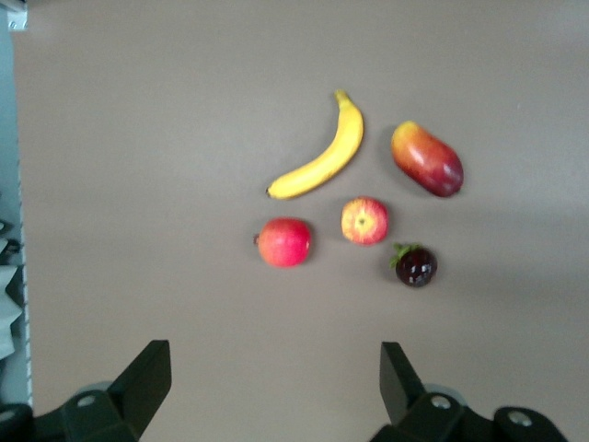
Pixel (501, 118) — depth?
The camera is 0.501 metres from pixel (501, 118).

Check if pixel (121, 363) is closer to camera than pixel (452, 76). (yes/no)
No

Give me the direct distance from pixel (501, 118) to pixel (113, 336).
About 0.750 metres, straight-line.

How far does pixel (327, 164) lie from the point of view of this shot?
Roughly 0.522 metres from the viewpoint.

Along the viewing direction, how far away is pixel (113, 336)?
Maybe 0.669 metres.

